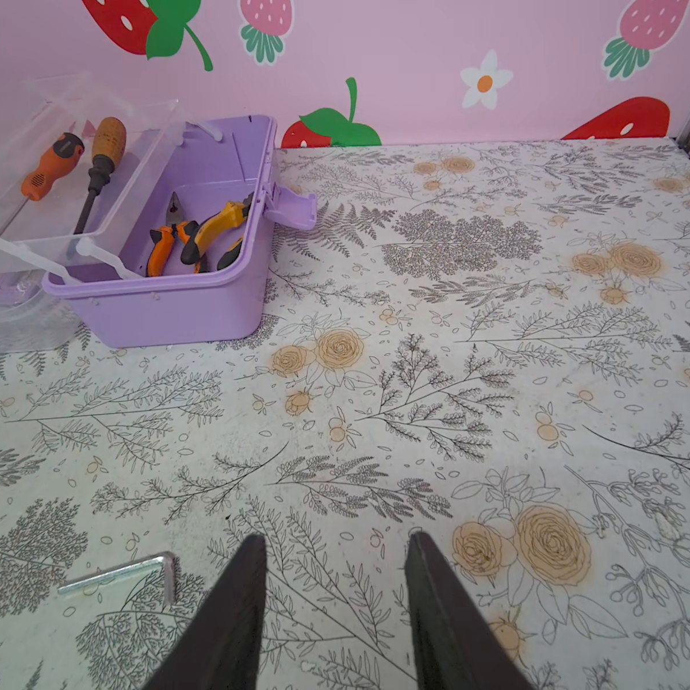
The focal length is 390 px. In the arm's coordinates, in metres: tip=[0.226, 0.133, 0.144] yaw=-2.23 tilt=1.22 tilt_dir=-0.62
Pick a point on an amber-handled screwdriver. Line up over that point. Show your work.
Amber-handled screwdriver: at (111, 127)
Spot straight below the gripper: (358, 640)
Offset right in the image ≈ -0.222 m
Offset up in the image ≈ 0.373 m
Image right, in the arm's axes = (cos(yaw), sin(yaw)) = (cos(-2.23), sin(-2.23)) = (-0.612, -0.790)
Image up, in the arm's axes = (-sin(yaw), cos(yaw)) = (0.790, -0.612)
Move = offset right × image right + offset up × image up = -0.222 × (-0.612, -0.790) + 0.373 × (0.790, -0.612) = (0.431, -0.053) m
Target = tip + move = (0.226, 0.133) + (0.431, -0.053) = (0.657, 0.080) m
Length of the move = √(0.431² + (-0.053)²) = 0.434 m
Lined up before the move (within 0.02 m)? 0.434 ≥ 0.02, so no
